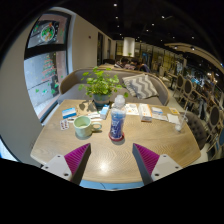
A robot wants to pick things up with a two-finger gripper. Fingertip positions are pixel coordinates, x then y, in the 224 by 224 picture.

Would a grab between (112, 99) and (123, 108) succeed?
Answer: Yes

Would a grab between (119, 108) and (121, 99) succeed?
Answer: Yes

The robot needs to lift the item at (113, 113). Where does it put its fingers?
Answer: [[112, 99], [127, 107]]

